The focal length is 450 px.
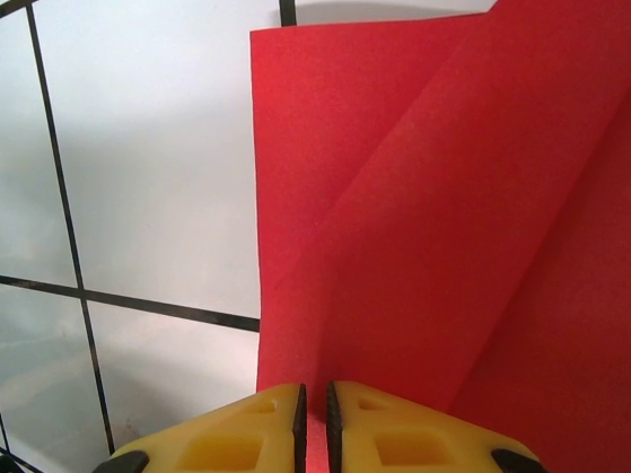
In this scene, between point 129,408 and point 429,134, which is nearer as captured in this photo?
point 429,134

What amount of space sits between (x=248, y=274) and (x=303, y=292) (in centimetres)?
2.9

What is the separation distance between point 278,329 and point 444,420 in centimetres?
3.9

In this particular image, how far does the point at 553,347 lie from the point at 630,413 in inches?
0.62

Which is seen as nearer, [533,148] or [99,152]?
[533,148]

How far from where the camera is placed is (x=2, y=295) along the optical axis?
0.20 meters

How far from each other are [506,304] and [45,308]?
17.5cm

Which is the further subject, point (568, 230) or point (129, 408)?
point (129, 408)

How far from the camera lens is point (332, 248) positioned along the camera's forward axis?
0.09 m

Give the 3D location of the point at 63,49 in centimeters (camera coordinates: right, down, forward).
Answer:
(-7.9, -5.9, 13.7)

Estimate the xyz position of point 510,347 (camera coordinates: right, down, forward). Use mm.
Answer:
(34, 19, 77)

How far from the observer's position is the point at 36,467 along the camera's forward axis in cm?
21.7

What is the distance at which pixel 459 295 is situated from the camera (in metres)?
0.08

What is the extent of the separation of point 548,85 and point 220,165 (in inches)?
2.97

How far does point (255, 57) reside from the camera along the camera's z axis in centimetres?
9.7

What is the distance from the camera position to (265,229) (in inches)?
3.95

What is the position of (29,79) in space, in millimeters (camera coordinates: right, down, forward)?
(-98, -54, 150)

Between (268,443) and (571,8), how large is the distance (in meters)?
0.08

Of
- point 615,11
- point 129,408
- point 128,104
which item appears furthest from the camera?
point 129,408

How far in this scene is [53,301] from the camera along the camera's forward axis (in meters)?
0.17

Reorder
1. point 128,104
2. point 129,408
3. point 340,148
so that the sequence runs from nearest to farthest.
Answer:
1. point 340,148
2. point 128,104
3. point 129,408

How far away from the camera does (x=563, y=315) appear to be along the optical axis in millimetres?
73

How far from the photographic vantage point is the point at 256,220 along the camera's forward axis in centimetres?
11.2
